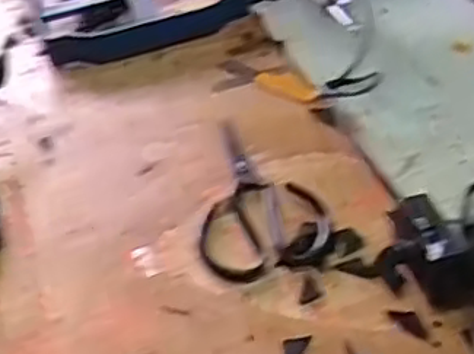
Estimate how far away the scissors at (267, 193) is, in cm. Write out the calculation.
Opposite edges: (229, 122), (229, 283)
Physical size across the view ≈ 13.3 cm
Size in pixels = 283 − 122 = 161 px
Focal length ≈ 820 px
Depth = focal length × physical size / size in pixels = 820 × 13.3 / 161 = 67.7 cm
